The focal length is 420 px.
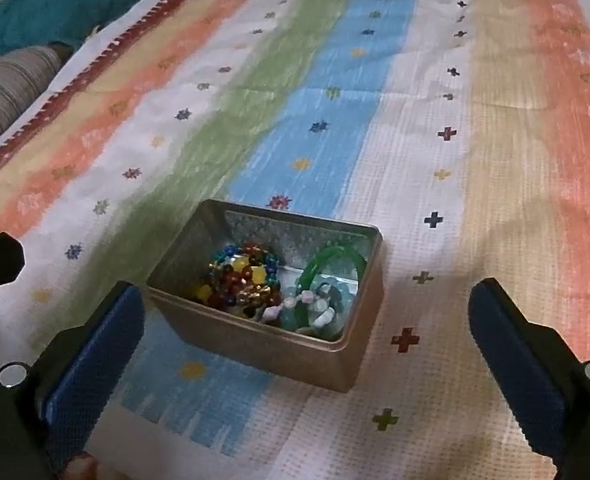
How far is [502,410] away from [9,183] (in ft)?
2.050

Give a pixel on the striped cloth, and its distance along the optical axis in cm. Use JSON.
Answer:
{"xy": [521, 138], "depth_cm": 37.3}

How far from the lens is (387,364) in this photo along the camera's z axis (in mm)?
270

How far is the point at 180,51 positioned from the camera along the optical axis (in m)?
0.648

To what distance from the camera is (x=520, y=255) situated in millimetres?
300

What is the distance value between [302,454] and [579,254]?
258 millimetres

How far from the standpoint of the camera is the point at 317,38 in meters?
0.584

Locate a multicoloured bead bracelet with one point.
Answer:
(243, 279)

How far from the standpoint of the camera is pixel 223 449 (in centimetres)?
24.8

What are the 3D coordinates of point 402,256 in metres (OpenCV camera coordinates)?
(0.085, 0.014, 0.330)

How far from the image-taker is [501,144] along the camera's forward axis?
375 millimetres

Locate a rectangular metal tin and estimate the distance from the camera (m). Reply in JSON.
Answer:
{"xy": [260, 354], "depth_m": 0.267}

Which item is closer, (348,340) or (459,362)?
(348,340)

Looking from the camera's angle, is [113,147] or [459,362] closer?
[459,362]

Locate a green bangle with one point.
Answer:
(330, 263)

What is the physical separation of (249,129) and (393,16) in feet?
1.055

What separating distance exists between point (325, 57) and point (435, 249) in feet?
1.138

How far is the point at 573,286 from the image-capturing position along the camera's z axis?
27.3cm

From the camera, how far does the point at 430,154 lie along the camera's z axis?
1.278 feet

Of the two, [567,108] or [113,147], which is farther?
[113,147]

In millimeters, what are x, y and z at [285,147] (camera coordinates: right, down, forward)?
(-11, -98, 441)
